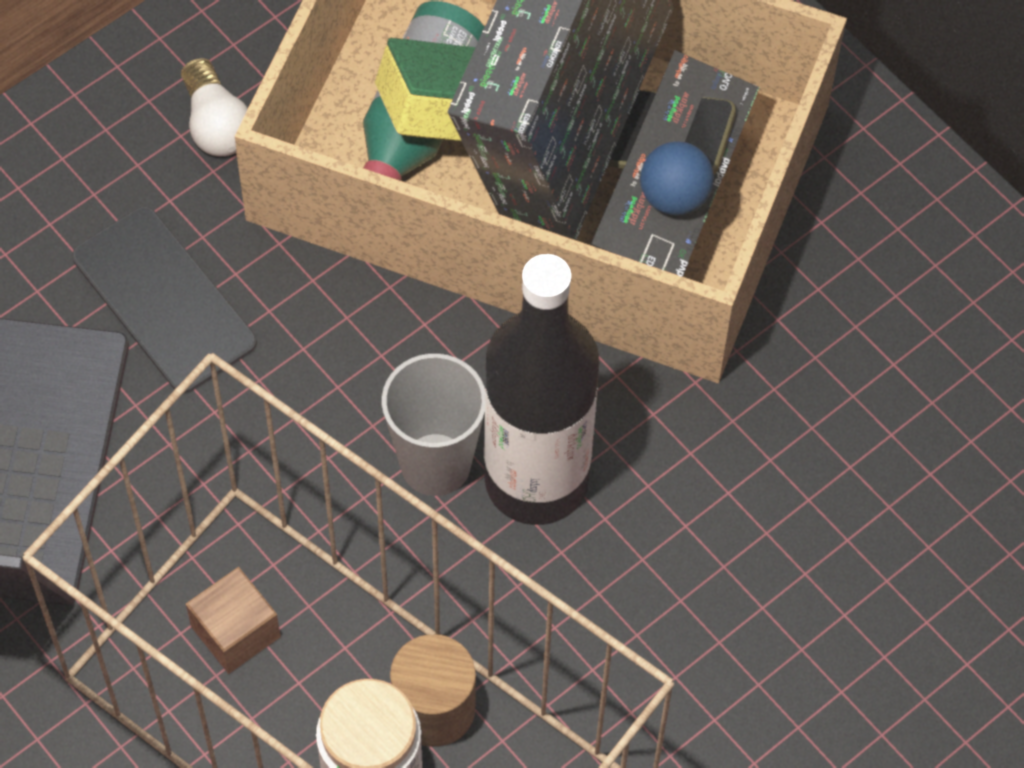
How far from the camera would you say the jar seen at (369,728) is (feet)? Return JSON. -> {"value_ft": 6.1}
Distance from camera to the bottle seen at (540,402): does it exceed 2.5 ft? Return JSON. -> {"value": true}
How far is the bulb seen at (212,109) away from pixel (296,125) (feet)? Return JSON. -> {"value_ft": 0.2}
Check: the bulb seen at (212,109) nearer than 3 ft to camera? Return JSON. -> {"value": false}
